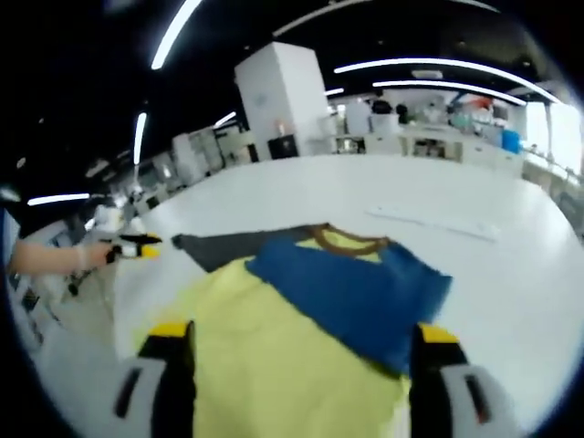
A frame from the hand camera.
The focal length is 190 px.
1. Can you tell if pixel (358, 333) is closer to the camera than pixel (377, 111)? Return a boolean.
true
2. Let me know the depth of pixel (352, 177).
615 mm
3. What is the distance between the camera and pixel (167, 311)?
254 mm
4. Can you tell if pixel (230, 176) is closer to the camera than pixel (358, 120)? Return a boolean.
true
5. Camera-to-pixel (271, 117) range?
2477 mm
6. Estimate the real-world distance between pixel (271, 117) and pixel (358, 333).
3020 mm
